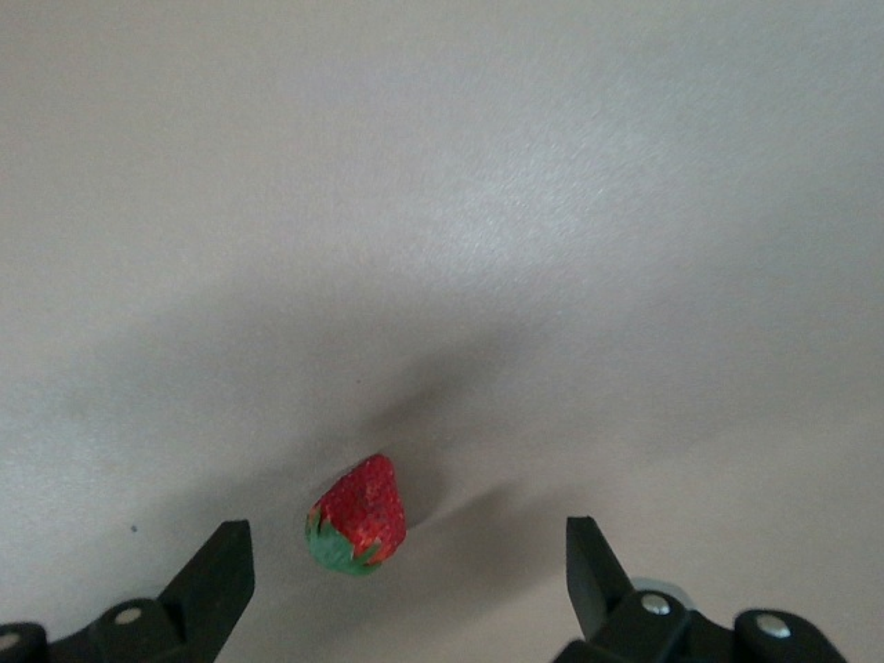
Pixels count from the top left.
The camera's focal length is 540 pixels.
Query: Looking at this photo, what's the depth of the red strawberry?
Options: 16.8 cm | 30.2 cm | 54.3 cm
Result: 16.8 cm
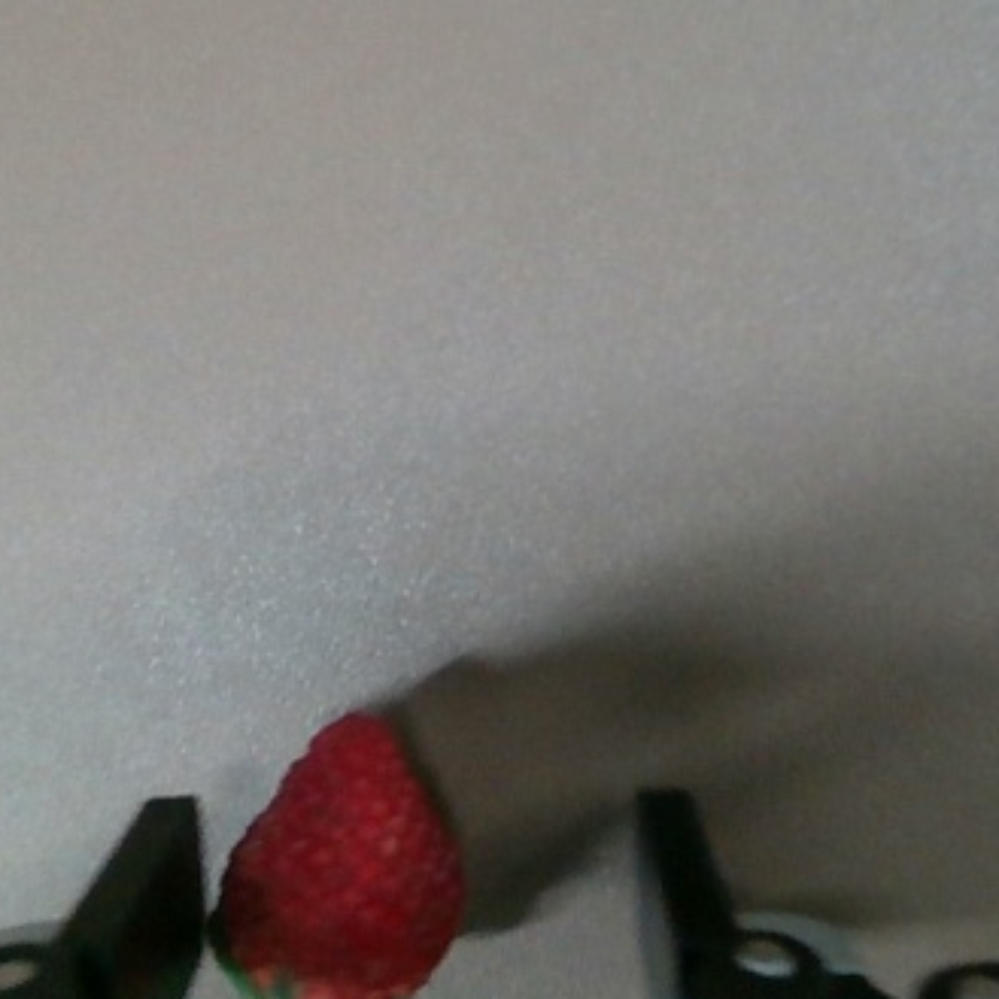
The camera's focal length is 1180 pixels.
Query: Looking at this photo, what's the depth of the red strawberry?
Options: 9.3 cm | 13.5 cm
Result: 13.5 cm
